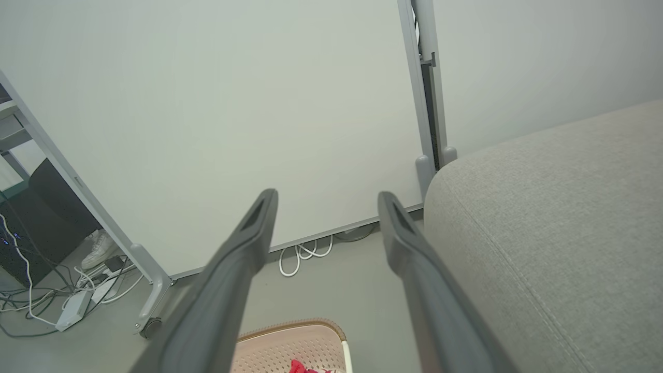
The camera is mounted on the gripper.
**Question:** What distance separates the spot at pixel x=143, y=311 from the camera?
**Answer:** 763 millimeters

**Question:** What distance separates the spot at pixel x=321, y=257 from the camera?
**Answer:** 851 millimeters

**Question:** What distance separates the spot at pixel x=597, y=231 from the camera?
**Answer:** 231 millimeters

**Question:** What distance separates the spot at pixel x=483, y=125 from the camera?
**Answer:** 694 millimeters

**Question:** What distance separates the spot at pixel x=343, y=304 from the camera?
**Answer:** 671 millimeters

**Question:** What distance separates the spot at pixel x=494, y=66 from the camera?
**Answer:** 620 millimeters

